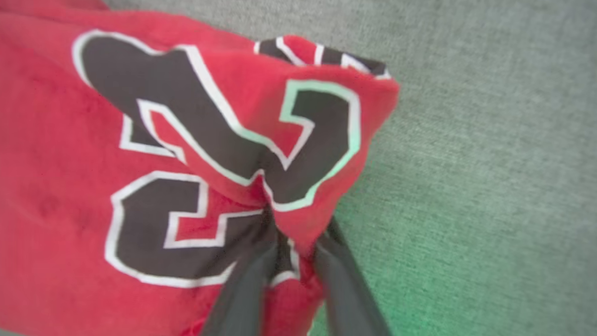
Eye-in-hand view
From where the picture was taken, pixel (341, 213) is about 9.1 centimetres away.
The z-distance from the camera to pixel (544, 22) is 8.3 centimetres.
The depth of pixel (236, 15) is 9.4 centimetres.
